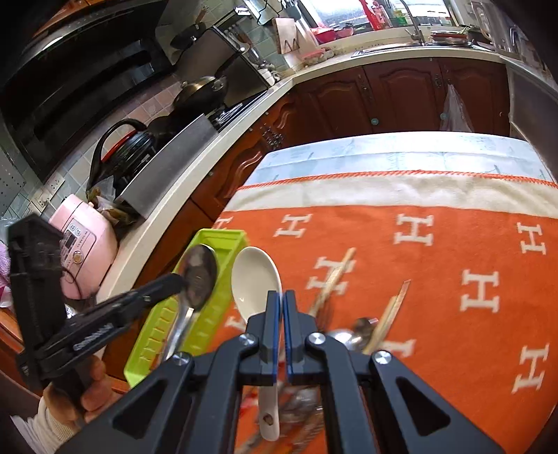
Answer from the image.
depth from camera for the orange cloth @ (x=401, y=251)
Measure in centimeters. approximately 20.7 cm
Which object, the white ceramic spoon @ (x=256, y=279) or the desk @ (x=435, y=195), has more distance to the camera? the desk
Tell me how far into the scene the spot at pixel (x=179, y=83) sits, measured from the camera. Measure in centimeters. approximately 86.8 cm
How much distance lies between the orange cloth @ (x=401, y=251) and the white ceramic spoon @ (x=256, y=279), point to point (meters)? approximately 0.165 m
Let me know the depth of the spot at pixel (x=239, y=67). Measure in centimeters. approximately 72.4 cm
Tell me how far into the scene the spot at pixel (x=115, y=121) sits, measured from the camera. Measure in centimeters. approximately 64.3 cm
